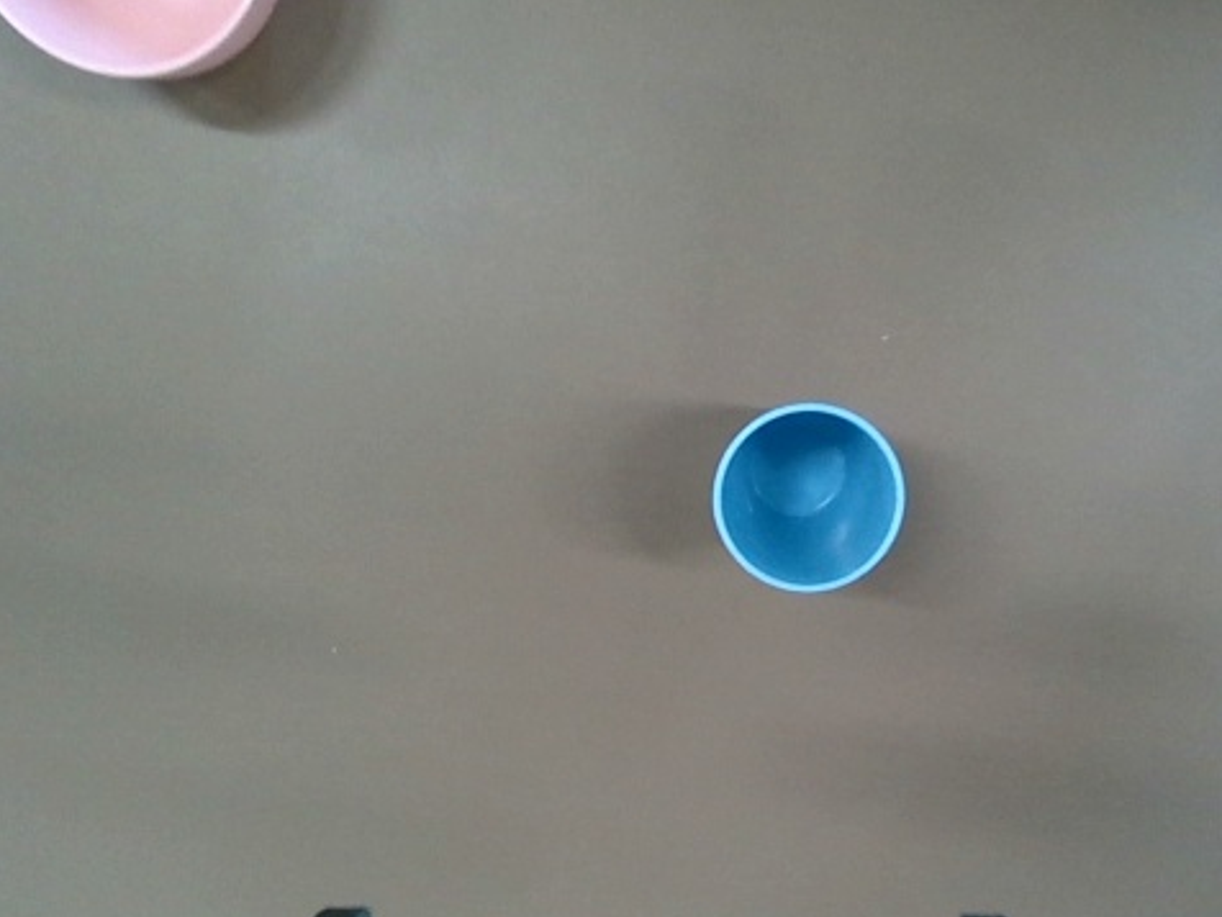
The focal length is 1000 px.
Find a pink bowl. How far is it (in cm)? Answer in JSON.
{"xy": [145, 19], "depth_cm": 45.5}
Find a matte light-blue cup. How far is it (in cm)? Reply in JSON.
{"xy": [812, 481], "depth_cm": 51.2}
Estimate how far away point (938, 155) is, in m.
0.48
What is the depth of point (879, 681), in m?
0.54
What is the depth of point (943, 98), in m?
0.47
